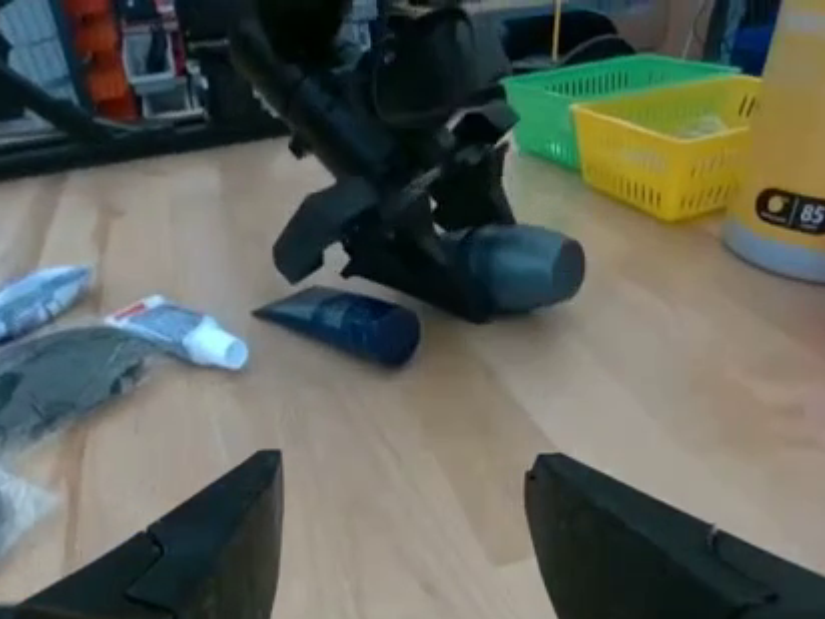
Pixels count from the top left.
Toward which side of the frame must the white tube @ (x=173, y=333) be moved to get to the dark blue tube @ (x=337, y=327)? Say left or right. right
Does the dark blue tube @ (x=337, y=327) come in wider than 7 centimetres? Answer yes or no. No.
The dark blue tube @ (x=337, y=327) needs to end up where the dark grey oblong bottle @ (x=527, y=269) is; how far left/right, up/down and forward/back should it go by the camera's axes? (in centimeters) 9.4 right, then 2.9 up, then 0.3 forward
